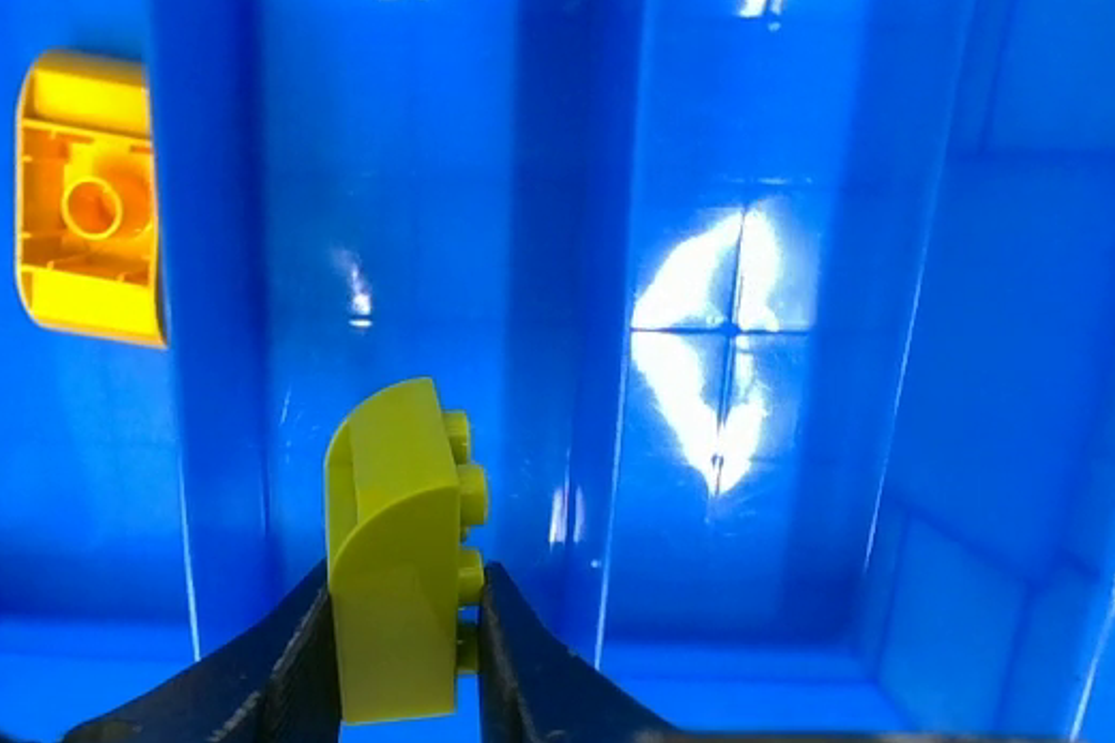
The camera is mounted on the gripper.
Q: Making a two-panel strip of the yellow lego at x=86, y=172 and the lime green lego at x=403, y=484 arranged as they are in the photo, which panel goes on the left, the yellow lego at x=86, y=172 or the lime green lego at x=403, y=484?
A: the yellow lego
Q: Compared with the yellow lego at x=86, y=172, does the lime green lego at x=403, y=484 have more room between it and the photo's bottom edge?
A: no
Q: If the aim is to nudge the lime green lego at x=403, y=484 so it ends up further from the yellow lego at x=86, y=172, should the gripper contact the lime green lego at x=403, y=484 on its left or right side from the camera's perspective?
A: left
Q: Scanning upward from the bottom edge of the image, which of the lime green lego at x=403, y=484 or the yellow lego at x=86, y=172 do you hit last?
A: the yellow lego
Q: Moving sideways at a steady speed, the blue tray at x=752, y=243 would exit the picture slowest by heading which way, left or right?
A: left
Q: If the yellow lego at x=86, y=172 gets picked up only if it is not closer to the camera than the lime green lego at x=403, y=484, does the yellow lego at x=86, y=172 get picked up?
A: yes
